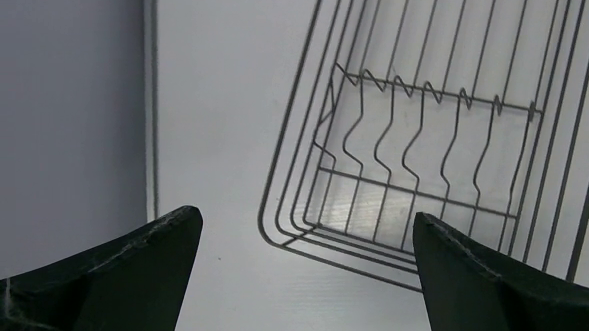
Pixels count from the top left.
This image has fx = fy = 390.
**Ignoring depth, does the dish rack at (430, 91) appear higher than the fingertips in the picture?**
Yes

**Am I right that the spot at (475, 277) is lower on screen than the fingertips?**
Yes

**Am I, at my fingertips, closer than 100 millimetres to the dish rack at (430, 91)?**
No

